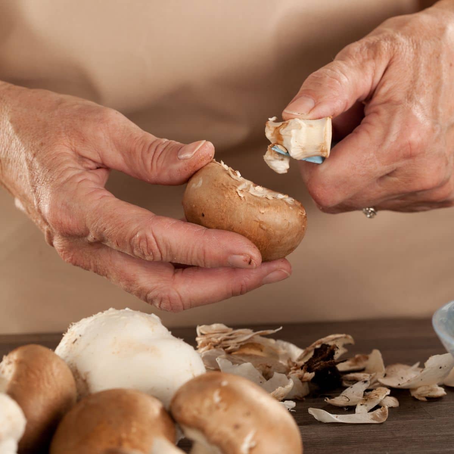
depth at the held brown mushroom near x=244, y=209 = 41 centimetres
deeper object, the white mushroom cap near x=127, y=355 vs the point at x=234, y=131 = the point at x=234, y=131
which nearer the point at x=407, y=389 vs the point at x=330, y=220 = the point at x=407, y=389
distance from camera to the point at x=28, y=142 = 48 centimetres
